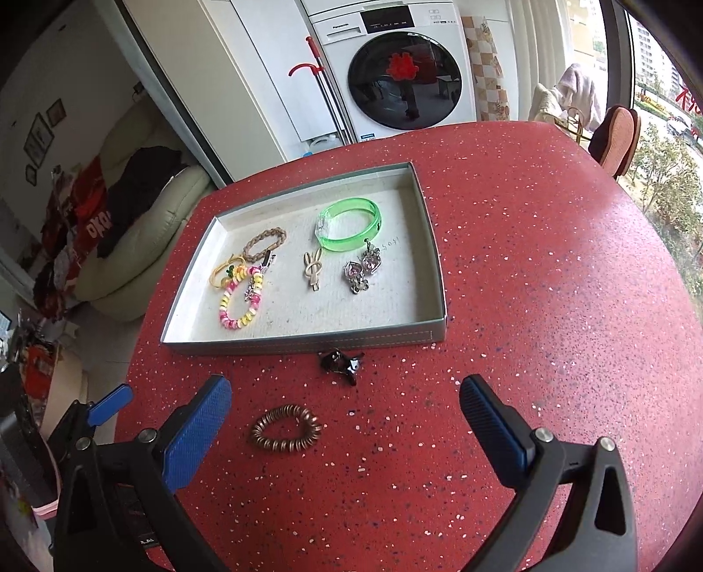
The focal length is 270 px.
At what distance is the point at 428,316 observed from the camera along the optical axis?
20.8cm

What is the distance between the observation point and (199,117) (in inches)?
29.15

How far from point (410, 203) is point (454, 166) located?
105 mm

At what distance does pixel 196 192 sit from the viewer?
35.82 inches

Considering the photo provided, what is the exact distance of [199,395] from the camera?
88mm

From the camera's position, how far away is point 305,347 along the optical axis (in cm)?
21.4

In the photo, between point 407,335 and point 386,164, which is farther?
point 386,164

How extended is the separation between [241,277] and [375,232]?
158mm

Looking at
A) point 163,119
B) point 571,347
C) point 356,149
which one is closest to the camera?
point 571,347

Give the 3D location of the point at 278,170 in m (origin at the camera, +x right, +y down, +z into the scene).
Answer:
(-0.123, -0.244, 0.454)

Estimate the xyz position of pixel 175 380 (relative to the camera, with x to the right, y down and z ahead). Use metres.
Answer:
(-0.197, 0.093, 0.262)

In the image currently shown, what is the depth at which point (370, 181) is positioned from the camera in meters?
0.306

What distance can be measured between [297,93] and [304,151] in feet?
1.040

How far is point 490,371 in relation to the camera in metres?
0.173

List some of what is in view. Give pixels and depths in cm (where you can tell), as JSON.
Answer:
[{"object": "tray", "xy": [308, 341], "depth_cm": 20.3}, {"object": "clip", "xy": [343, 365], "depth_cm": 19.7}, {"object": "tie", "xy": [287, 428]}]

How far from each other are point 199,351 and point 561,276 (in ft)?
1.190

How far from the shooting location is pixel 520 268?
0.207 meters
